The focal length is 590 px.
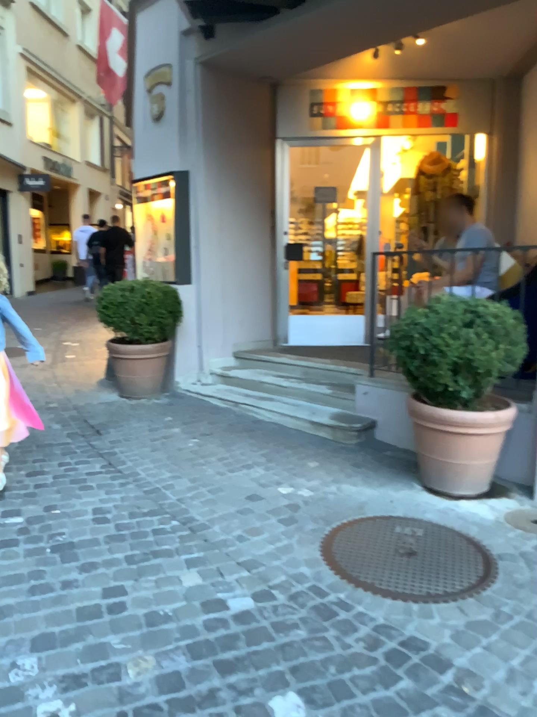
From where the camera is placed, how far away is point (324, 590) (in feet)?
7.26

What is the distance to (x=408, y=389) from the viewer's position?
3.20 metres

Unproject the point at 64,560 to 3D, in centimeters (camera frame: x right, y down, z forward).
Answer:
(-81, 84, 237)

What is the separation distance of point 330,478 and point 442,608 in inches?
48.9

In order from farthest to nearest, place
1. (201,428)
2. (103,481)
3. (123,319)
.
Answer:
(123,319) → (201,428) → (103,481)

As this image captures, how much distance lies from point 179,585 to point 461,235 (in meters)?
3.60

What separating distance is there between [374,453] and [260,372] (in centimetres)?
150

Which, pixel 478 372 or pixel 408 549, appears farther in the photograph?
pixel 478 372

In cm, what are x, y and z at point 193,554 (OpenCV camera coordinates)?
(-31, 84, 244)

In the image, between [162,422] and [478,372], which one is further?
[162,422]

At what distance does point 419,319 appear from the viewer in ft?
9.69

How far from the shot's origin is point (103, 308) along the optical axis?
4.80 m

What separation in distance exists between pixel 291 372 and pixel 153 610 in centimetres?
289

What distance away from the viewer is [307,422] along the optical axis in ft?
13.9

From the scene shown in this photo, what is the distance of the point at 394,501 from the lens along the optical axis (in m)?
3.04

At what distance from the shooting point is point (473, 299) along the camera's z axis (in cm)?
306

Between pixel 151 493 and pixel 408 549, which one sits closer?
pixel 408 549

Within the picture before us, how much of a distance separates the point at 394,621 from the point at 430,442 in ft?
3.96

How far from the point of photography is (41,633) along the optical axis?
6.28 feet

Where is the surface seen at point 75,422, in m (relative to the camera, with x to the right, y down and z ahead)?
(-1.37, 0.52, 4.22)

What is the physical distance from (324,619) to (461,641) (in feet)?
1.49

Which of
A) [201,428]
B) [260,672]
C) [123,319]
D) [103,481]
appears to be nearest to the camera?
[260,672]

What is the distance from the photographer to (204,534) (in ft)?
8.60
